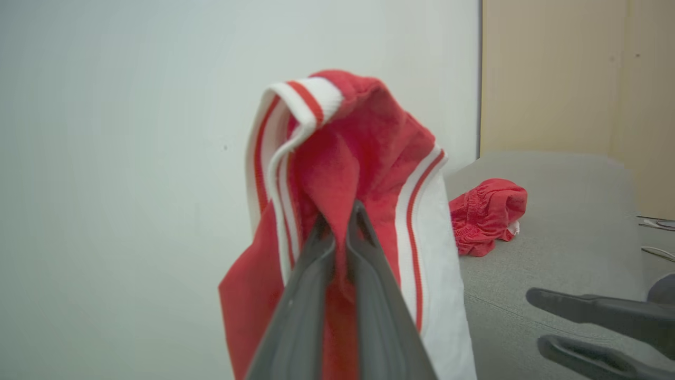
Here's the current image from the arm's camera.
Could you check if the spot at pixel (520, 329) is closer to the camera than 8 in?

No

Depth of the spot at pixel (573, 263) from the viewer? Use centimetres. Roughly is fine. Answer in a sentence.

The distance between the lens and the spot at pixel (573, 263) is 40 cm.

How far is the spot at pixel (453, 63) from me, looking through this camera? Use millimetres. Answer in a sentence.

In this image, the depth of the spot at pixel (453, 63) is roughly 1066 mm.

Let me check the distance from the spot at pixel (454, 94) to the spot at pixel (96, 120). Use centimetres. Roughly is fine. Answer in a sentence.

The distance of the spot at pixel (454, 94) from the spot at pixel (96, 120) is about 120 cm.

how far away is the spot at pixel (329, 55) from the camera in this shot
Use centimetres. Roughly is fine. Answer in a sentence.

The spot at pixel (329, 55) appears at a camera distance of 62 cm.

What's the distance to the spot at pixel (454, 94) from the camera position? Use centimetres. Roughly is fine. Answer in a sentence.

Looking through the camera, the spot at pixel (454, 94) is about 111 cm away.

